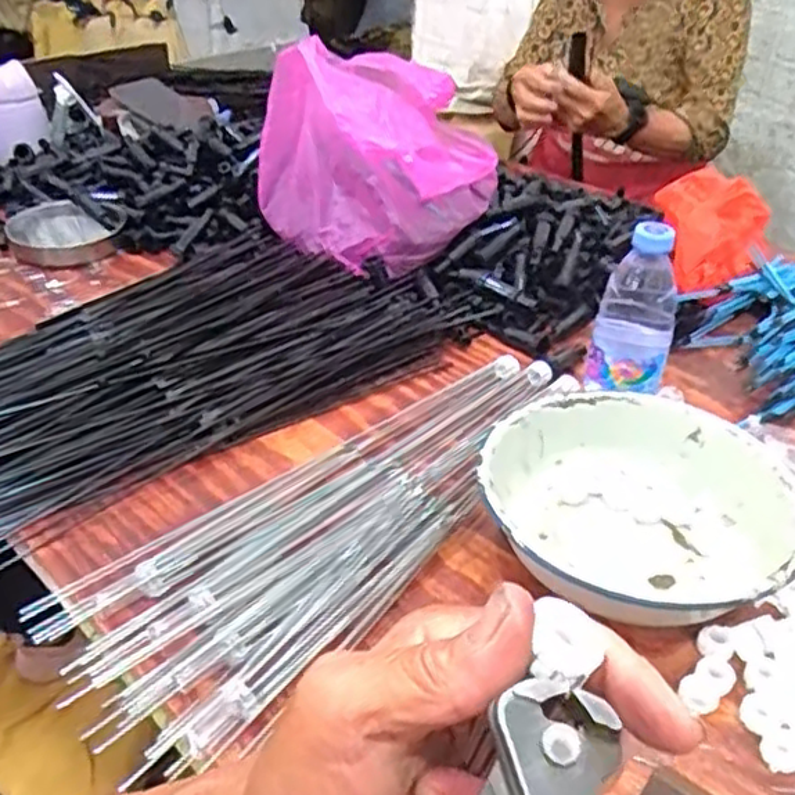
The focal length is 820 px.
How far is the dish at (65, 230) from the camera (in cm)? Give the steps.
Edges: (4, 230), (126, 219)
Actual size ≈ 14.0 cm
Apparent size = √((126 - 4)² + (230 - 219)²) = 122 px
Distance from the camera = focal length · actual size / apparent size = 820 · 14.0 / 122 = 94.1 cm
